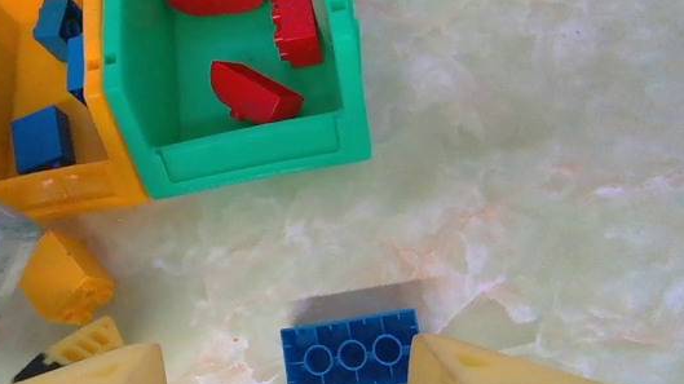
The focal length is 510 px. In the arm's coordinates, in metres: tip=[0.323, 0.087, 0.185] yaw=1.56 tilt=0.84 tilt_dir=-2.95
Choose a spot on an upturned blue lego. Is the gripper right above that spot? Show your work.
Upturned blue lego: pixel (351, 351)
Going straight down, the gripper lands at: (360, 366)
Gap right in the picture ≈ -0.003 m
Gap up in the picture ≈ 0.007 m
Picture right, in the arm's axes = (cos(yaw), sin(yaw)) = (cos(1.56), sin(1.56)) = (0.011, 1.000)
Picture up, in the arm's axes = (-sin(yaw), cos(yaw)) = (-1.000, 0.011)
Move = gap right * picture right + gap up * picture up = -0.003 * (0.011, 1.000) + 0.007 * (-1.000, 0.011) = (-0.007, -0.003) m
Goal = tip + move = (0.323, 0.087) + (-0.007, -0.003) = (0.316, 0.084) m
Distance to move = sqrt((-0.007)^2 + (-0.003)^2) = 0.008 m
Lined up (within 0.02 m)? 0.008 < 0.02, so yes
